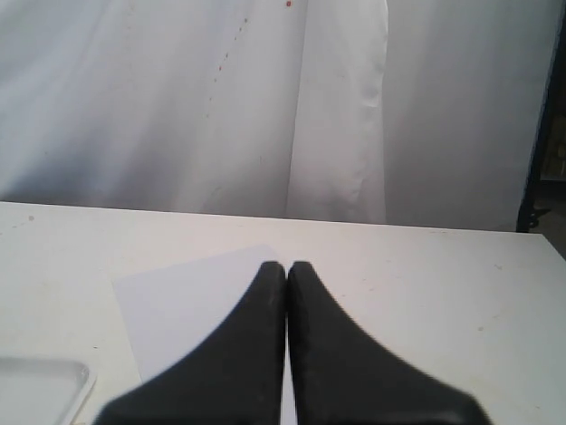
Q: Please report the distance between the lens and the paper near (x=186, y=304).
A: It's 19.4 inches away.
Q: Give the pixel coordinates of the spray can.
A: I can't tell, because I don't see any spray can.
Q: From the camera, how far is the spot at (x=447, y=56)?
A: I'd estimate 28.1 inches.
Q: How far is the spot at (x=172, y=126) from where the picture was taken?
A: It's 29.9 inches away.
